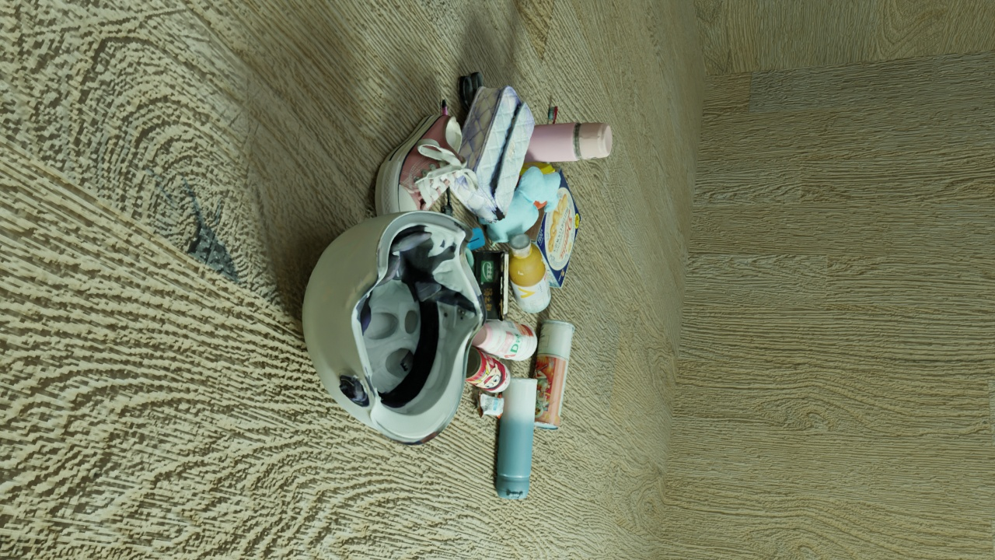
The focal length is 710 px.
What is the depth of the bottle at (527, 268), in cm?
128.8
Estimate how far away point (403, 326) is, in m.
0.73
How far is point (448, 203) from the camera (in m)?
1.07
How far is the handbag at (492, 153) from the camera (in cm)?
114.6
